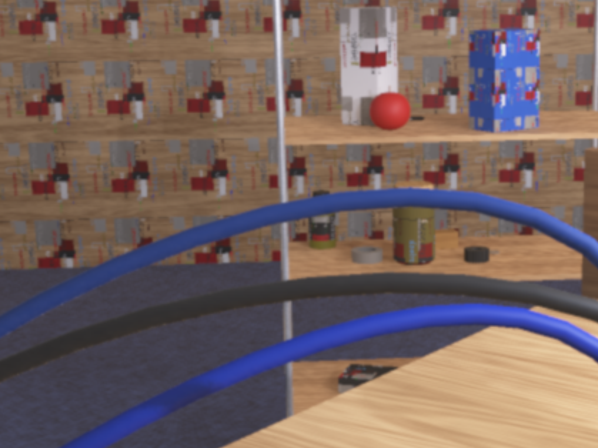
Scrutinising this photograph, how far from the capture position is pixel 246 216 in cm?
47.9

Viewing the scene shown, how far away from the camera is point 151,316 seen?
417 millimetres

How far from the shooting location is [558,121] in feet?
6.838

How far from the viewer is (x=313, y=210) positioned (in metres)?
0.478

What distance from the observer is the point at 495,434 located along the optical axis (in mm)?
876
